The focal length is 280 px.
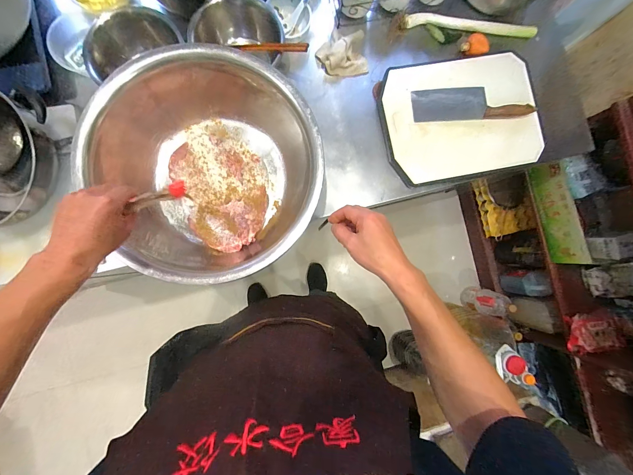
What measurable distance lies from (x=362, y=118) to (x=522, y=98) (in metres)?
0.398

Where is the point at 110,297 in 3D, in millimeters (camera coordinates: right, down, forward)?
(-916, 265, 1264)

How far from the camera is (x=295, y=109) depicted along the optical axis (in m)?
0.535

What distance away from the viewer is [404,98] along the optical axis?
0.681 meters

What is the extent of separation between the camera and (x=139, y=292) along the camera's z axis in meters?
1.292

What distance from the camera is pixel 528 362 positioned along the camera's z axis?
1345 millimetres

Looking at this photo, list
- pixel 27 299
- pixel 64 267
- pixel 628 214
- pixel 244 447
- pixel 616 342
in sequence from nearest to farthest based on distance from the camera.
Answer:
pixel 244 447, pixel 27 299, pixel 64 267, pixel 628 214, pixel 616 342

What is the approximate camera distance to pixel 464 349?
35.1 cm

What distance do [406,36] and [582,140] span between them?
536 millimetres

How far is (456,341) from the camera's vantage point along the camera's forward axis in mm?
354

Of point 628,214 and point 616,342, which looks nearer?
point 628,214

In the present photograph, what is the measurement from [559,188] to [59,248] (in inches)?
49.81

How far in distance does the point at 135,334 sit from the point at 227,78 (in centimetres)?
127.7

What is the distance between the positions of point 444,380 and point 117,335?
1485mm

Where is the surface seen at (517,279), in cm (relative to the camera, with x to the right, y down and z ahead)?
(88.8, 18.3, 125.4)

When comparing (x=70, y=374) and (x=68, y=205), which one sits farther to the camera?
(x=70, y=374)

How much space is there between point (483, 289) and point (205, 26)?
1.490 metres

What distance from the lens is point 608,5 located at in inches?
26.44

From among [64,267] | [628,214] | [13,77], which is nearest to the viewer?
[64,267]

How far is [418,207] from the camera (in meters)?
1.376

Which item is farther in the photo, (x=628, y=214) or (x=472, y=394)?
(x=628, y=214)

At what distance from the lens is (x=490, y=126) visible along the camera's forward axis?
0.684 metres

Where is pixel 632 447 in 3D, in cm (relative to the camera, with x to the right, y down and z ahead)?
(107.7, 71.6, 96.7)
